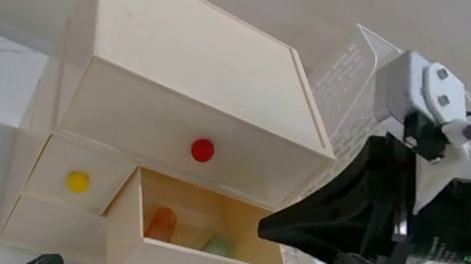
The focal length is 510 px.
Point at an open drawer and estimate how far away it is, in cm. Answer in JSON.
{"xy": [199, 254], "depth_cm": 41.1}
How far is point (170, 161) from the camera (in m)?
0.427
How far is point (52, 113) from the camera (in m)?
0.410
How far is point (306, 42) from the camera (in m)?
0.767
